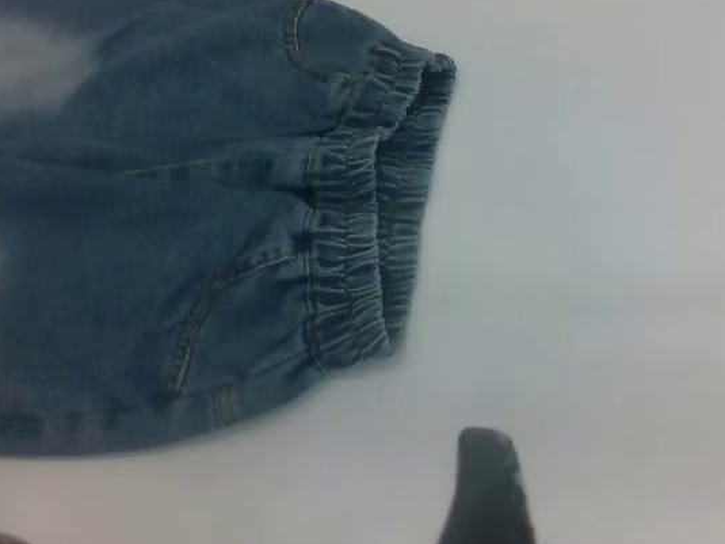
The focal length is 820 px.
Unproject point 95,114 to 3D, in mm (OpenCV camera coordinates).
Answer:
(-178, -105, 555)

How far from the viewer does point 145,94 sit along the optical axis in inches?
21.92

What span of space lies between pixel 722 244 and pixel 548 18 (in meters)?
0.205

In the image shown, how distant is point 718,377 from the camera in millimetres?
412

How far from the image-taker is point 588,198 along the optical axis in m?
0.479

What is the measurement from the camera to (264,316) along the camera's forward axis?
1.498ft

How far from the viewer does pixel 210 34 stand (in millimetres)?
571

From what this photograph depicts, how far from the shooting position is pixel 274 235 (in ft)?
1.560

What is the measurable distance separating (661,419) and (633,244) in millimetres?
103

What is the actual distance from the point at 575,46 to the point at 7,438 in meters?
0.417

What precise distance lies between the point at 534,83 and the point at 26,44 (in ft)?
1.181

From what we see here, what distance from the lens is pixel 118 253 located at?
1.631ft

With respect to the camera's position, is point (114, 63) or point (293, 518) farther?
point (114, 63)

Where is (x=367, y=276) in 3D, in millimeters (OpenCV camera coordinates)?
(3, 2, 453)

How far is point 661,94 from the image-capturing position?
0.514 m

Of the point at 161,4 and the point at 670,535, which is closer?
the point at 670,535

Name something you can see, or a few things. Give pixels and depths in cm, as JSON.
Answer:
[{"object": "waistband", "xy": [358, 202], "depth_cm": 48.8}]
